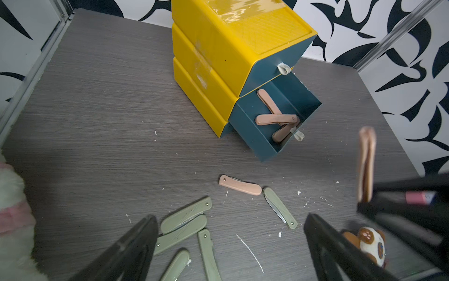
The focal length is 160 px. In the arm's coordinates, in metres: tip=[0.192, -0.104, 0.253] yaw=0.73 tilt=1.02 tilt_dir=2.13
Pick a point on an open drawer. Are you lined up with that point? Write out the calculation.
Open drawer: at (248, 138)
Where the gripper would land, going straight down: (194, 230)
Offset right in the image: about 0.080 m
Offset up in the image: about 0.145 m
Image right, in the arm's axes = (cos(yaw), sin(yaw)) = (cos(0.73), sin(0.73)) = (0.745, 0.667)
Image up, in the arm's axes = (-sin(yaw), cos(yaw)) = (-0.667, 0.745)
Move = offset right * image right + offset up * image up = 0.080 * (0.745, 0.667) + 0.145 * (-0.667, 0.745) = (-0.037, 0.161) m
New position = tip + move = (0.192, -0.104) + (-0.037, 0.161) = (0.155, 0.057) m
Length of the move = sqrt((-0.037)^2 + 0.161^2) = 0.165 m
Lined up (within 0.02 m)? 0.165 >= 0.02, so no
